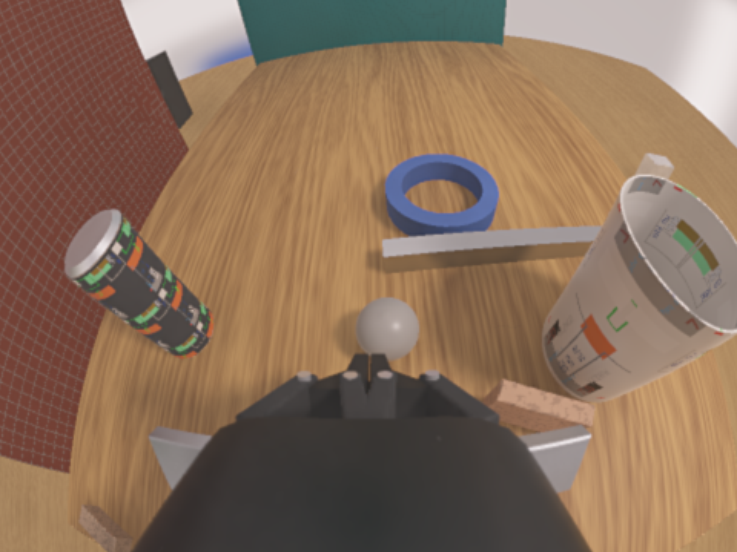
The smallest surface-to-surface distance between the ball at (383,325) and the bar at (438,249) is 0.039 meters.
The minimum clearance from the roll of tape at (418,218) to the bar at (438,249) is 0.007 meters.
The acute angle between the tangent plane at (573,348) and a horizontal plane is 88 deg.
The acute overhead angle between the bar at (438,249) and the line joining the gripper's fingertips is 3 deg.
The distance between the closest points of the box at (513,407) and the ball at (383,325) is 0.058 meters.
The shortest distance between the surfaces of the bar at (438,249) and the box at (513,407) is 0.110 meters.
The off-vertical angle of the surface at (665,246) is 2 deg.
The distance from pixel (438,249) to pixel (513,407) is 0.132 meters.
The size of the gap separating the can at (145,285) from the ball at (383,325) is 0.126 meters.
